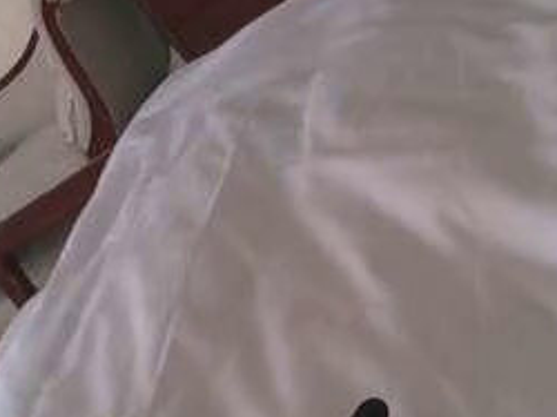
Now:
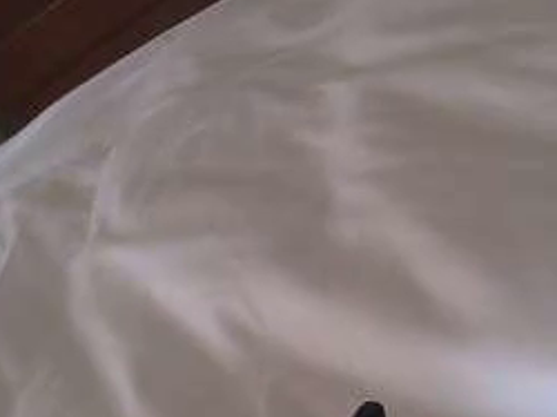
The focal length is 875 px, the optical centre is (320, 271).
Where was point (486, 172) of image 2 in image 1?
out of view
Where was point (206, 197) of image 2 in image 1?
[416, 120]
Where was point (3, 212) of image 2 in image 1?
[213, 123]
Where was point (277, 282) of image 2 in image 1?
[491, 192]
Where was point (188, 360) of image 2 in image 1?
[413, 250]
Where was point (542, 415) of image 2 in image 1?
out of view
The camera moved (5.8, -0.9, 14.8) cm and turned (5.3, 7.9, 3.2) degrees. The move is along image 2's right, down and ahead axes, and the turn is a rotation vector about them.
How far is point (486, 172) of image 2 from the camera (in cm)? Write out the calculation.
Same point in image 1: out of view, so can't triangulate
Depth by eye ≈ 45.3 cm
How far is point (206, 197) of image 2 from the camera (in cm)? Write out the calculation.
Same point in image 1: (416, 120)
Lens distortion: small
With the camera's turn undone = (416, 120) rotated by (-5.3, -7.9, -3.2) degrees = (288, 201)
Parallax in x = 288 - 206 = 82 px
Pixels from centre = 288 - 320 = -32 px
Depth = (focal length * move right - pixels from centre * move ahead) / parallax = (875 * 5.8 - (-32) * 14.8) / 82 = (5075 - (-473.6)) / 82 = 5548.6 / 82 = 67.7 cm
